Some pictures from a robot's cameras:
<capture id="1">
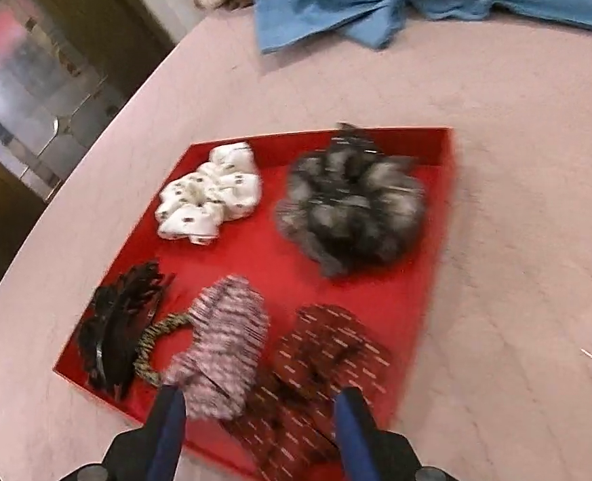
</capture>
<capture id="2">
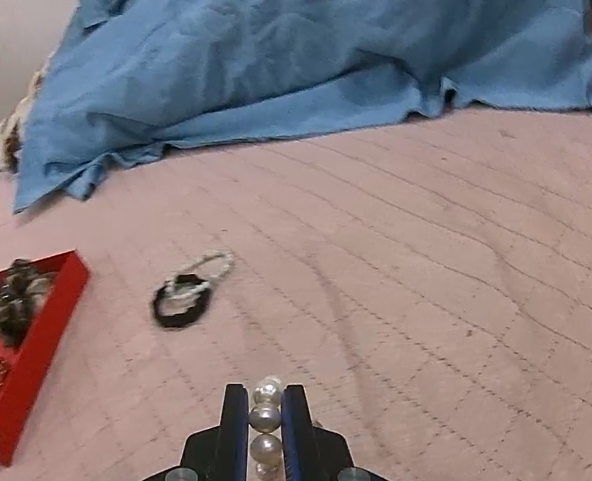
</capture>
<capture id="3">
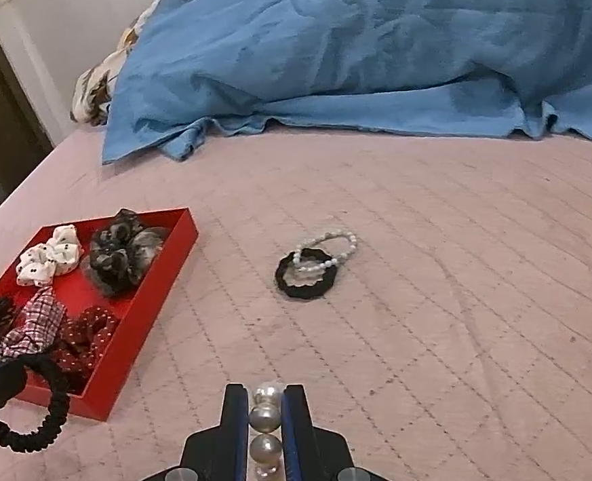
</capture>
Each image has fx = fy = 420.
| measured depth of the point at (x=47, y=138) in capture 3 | 1173 mm. |
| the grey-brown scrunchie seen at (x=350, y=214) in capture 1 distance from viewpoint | 231 mm. |
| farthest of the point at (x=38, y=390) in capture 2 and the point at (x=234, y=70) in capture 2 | The point at (x=234, y=70) in capture 2. |
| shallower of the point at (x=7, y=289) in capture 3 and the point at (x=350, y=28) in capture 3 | The point at (x=7, y=289) in capture 3. |
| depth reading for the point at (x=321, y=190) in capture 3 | 469 mm. |
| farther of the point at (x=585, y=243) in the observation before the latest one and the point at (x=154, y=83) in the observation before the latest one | The point at (x=154, y=83) in the observation before the latest one. |
